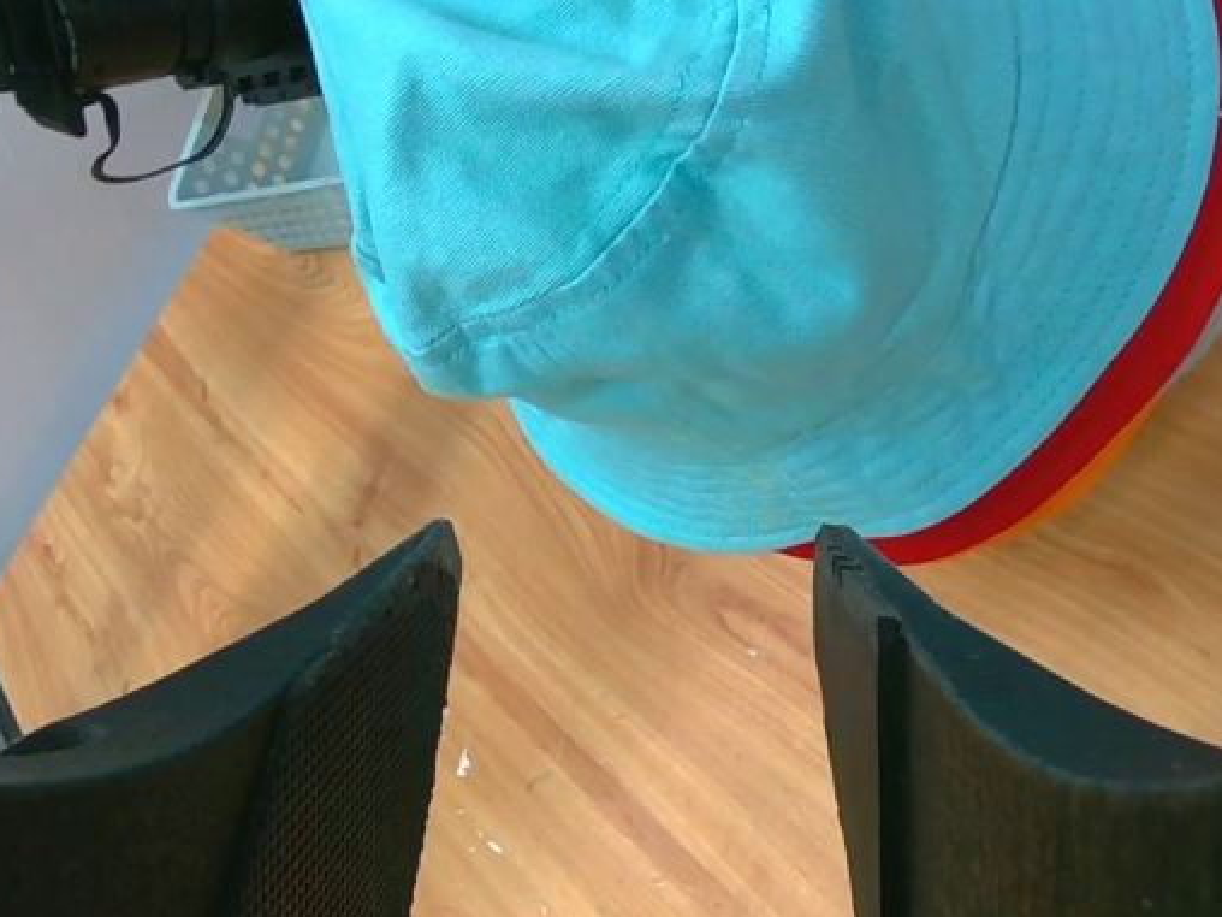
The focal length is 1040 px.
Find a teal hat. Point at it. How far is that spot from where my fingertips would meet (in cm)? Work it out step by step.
Where the fingertips would meet: at (639, 551), depth ≈ 14.9 cm
Teal hat: at (770, 97), depth ≈ 17.8 cm
Forward = object depth − fingertip depth = 17.8 − 14.9 = 2.9 cm
Right of the fingertips ≈ 2.2 cm
Down from the fingertips ≈ -7.4 cm
Straight-line distance = √(forward² + right² + down²) = √(2.9² + 2.2² + (-7.4)²) = 8.2 cm
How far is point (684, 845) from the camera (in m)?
0.407
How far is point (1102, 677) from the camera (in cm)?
34.8
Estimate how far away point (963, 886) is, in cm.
7.3
